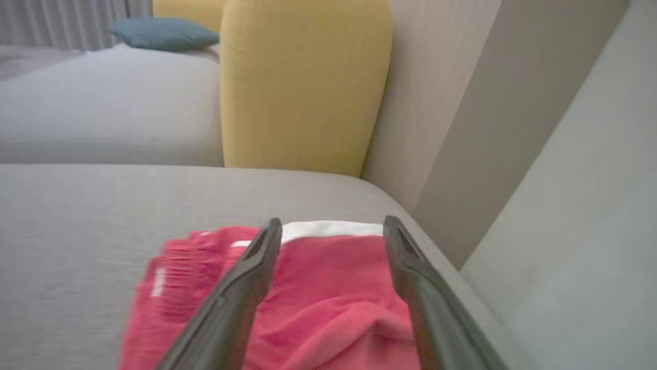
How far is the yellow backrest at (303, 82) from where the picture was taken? In camera coordinates, the yellow backrest at (303, 82) has a depth of 44.0 cm.
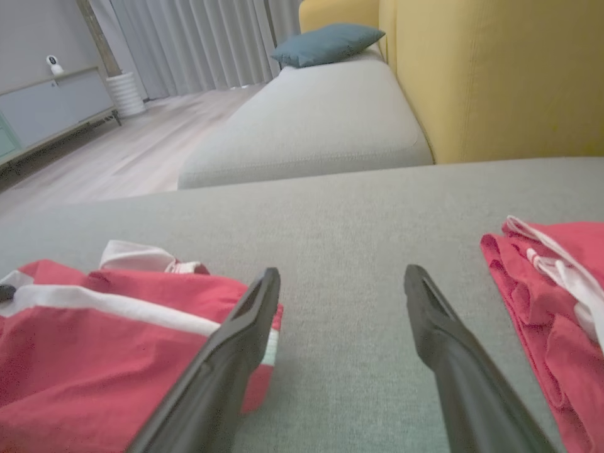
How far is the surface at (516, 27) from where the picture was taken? In camera coordinates, the surface at (516, 27) has a depth of 41.3 cm.
